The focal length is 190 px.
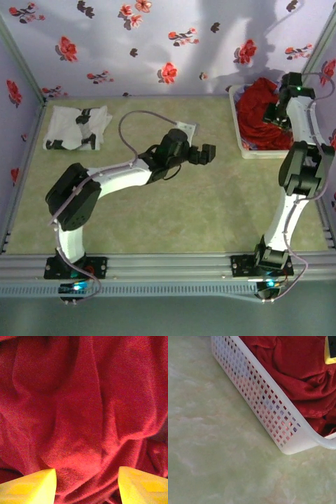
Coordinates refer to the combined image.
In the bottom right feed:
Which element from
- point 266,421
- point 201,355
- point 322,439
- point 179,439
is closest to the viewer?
point 322,439

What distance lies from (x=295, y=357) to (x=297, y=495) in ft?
0.731

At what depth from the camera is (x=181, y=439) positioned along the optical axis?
0.274 m

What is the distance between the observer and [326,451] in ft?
1.264

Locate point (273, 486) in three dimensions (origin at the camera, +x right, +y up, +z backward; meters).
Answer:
(0.033, -0.102, -0.287)

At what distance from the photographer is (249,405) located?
1.166 ft

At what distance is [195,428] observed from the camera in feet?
0.963

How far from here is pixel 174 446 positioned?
262 millimetres

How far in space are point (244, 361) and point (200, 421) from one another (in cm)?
12.0

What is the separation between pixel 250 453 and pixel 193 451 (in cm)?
8.8

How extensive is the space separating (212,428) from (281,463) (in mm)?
128

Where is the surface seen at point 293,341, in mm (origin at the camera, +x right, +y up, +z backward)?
(69, 130, -321)

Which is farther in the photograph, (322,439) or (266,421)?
(266,421)

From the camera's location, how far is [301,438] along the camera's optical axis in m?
0.261

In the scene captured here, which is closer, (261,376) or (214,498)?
(214,498)

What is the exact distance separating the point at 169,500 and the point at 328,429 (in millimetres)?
275

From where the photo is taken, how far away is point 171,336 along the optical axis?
0.403 metres

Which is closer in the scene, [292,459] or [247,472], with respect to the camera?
[247,472]

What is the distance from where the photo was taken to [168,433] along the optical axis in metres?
0.271

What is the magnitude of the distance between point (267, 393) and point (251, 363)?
54 millimetres

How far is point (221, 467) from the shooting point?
0.272 m

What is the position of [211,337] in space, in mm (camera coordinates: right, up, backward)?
(-78, 161, -379)

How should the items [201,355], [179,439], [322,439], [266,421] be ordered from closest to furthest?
[322,439] < [179,439] < [266,421] < [201,355]
